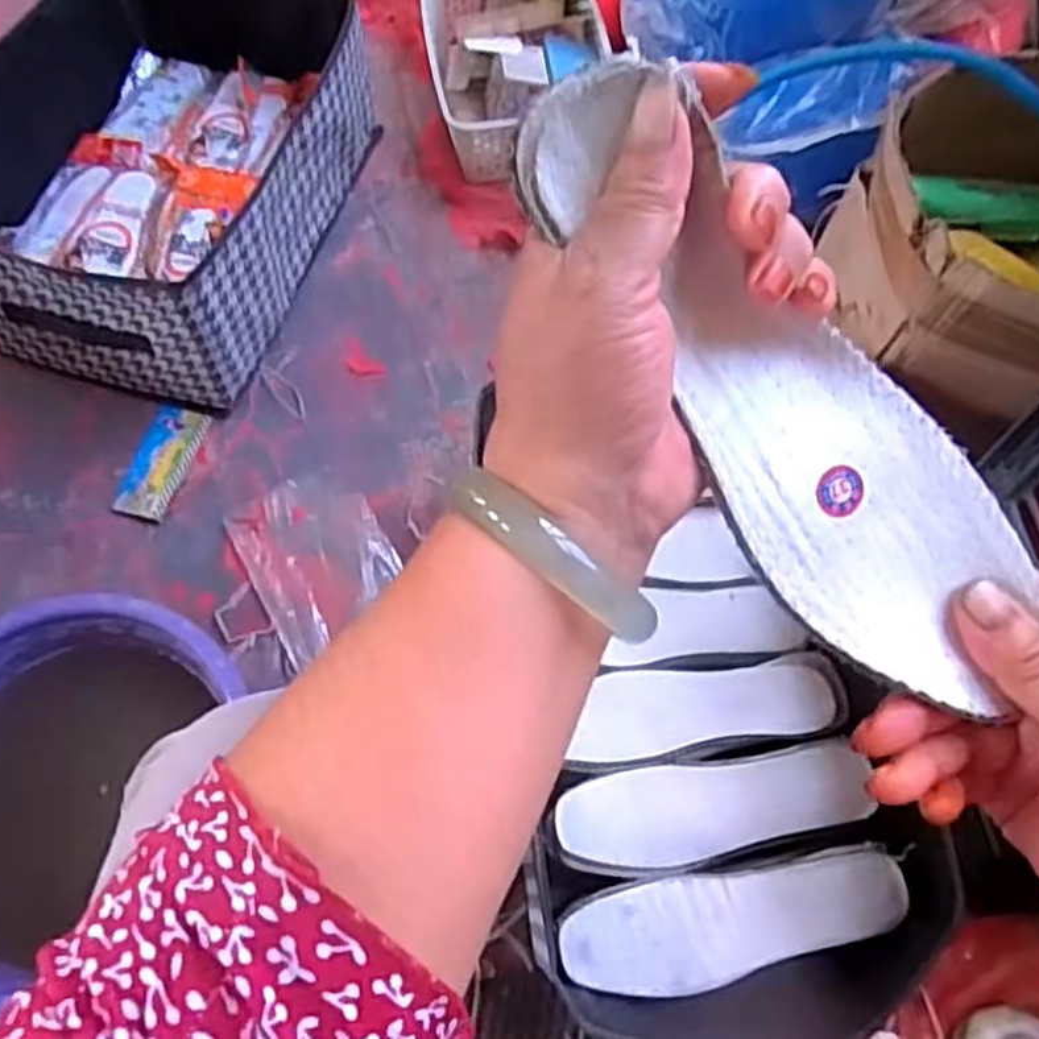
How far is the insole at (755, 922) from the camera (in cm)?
60.3
